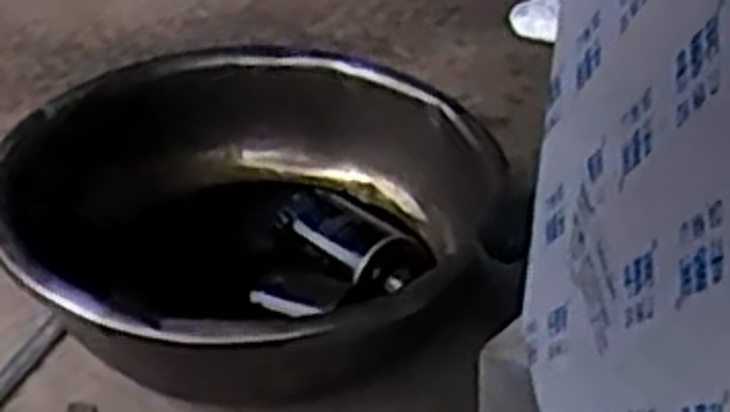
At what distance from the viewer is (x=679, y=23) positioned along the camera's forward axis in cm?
29.1

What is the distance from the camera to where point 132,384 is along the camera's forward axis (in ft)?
3.083

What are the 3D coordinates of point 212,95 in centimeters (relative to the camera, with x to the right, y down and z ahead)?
(-13.3, -9.7, 112.1)

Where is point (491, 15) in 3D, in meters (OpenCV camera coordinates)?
(0.132, -0.199, 1.325)

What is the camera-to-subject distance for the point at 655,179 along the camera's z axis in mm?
311

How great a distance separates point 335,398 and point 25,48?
65.5 cm

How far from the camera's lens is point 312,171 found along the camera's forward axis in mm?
1108

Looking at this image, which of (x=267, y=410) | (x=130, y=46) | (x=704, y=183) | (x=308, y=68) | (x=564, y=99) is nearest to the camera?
(x=704, y=183)

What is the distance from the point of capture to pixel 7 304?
1036mm

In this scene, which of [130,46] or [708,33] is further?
[130,46]

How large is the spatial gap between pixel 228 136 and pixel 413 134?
0.570 ft

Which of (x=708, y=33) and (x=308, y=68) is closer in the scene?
(x=708, y=33)

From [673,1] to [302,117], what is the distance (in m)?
0.821

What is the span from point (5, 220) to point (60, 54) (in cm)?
46.8

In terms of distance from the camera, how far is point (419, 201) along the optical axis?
1033mm

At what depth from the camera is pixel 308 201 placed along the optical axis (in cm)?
104.4

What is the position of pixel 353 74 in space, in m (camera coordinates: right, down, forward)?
(-0.009, -0.111, 1.077)

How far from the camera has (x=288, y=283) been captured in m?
0.989

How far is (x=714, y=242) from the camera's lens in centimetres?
26.0

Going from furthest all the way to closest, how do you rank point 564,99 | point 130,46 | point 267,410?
1. point 130,46
2. point 267,410
3. point 564,99

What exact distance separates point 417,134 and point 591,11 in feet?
2.205

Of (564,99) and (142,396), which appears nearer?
(564,99)

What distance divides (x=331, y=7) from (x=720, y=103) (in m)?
1.230
